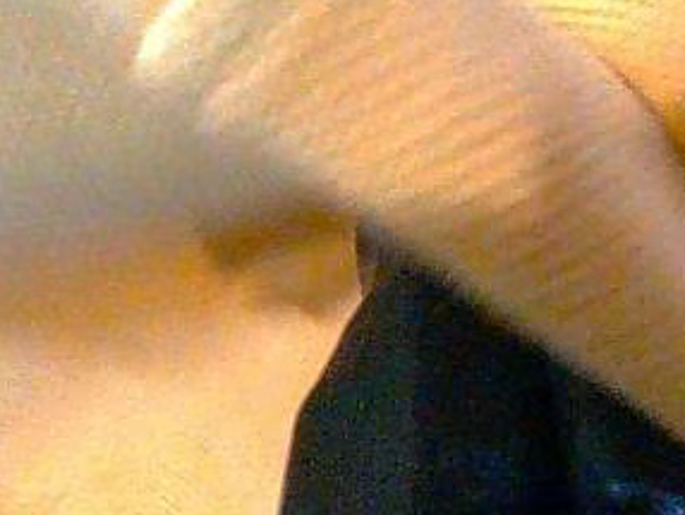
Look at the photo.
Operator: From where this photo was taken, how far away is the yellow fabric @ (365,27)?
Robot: 5.9 centimetres
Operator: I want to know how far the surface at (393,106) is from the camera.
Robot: 6.0 centimetres
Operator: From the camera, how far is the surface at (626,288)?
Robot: 6.1 centimetres
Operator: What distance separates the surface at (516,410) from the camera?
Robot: 6.2 centimetres
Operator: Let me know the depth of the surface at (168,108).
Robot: 6.7 centimetres
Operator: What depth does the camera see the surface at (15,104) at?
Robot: 7.1 centimetres
